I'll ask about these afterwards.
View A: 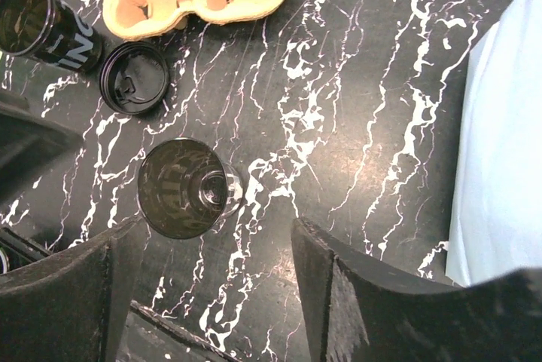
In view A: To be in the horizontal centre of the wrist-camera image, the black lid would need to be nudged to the right.
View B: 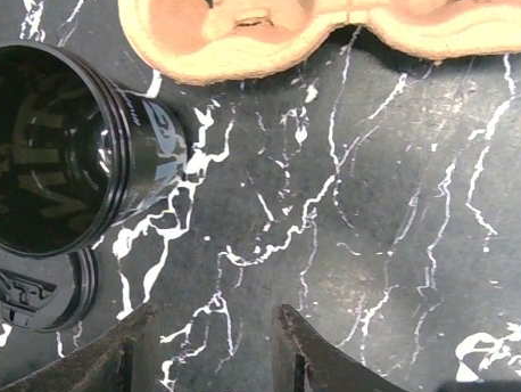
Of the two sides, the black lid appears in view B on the left.
